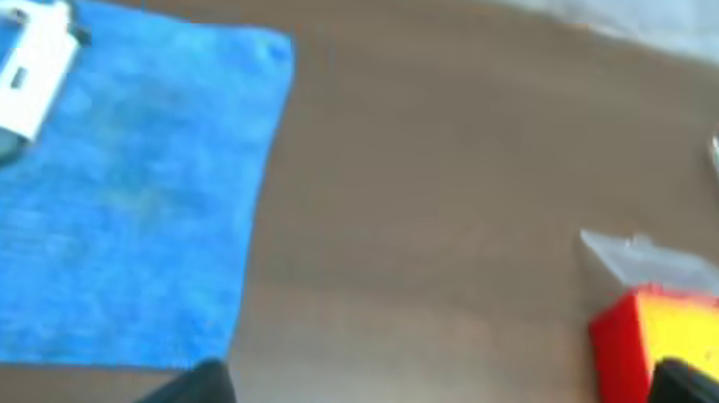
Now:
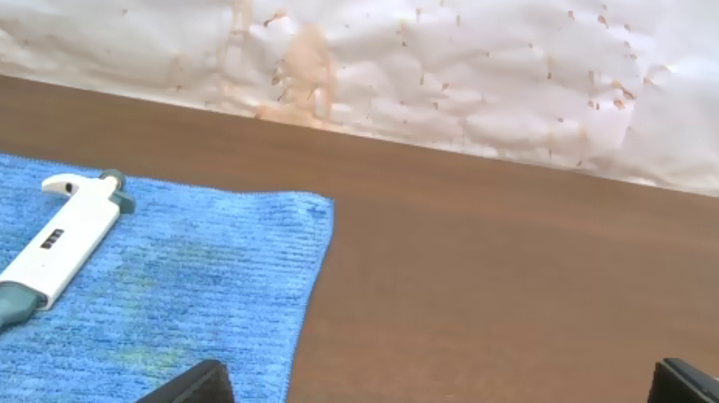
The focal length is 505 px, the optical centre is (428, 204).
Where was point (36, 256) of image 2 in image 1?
[8, 96]
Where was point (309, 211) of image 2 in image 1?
[270, 51]
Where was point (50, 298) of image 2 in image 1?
[30, 138]
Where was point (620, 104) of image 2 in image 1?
out of view
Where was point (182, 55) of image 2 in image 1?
out of view
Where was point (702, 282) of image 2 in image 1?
[630, 147]
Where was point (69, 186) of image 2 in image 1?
[19, 12]
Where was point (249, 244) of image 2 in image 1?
[211, 86]
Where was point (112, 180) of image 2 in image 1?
[63, 6]
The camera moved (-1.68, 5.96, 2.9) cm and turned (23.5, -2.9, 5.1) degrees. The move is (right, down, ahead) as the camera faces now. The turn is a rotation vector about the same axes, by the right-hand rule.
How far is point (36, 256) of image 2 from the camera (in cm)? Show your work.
In image 1: (8, 96)
Lens distortion: small
Corrected for the turn = (8, 96) rotated by (-23.5, 2.9, -5.1) degrees = (46, 342)
Shift in y = 342 − 256 = 86 px
Pixels from centre = 342 − 204 = 138 px
Depth = (focal length × move down − pixels from centre × move ahead) ÷ shift = (505 × 5.96 − 138 × 2.9) ÷ 86 = (3009.8 − 400.2) ÷ 86 = 2609.6 ÷ 86 = 30.3 cm
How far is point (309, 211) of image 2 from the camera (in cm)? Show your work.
In image 1: (270, 51)
Lens distortion: small
Corrected for the turn = (270, 51) rotated by (-23.5, 2.9, -5.1) degrees = (299, 276)
Shift in y = 276 − 211 = 65 px
Pixels from centre = 276 − 204 = 72 px
Depth = (focal length × move down − pixels from centre × move ahead) ÷ shift = (505 × 5.96 − 72 × 2.9) ÷ 65 = (3009.8 − 208.8) ÷ 65 = 2801 ÷ 65 = 43.1 cm
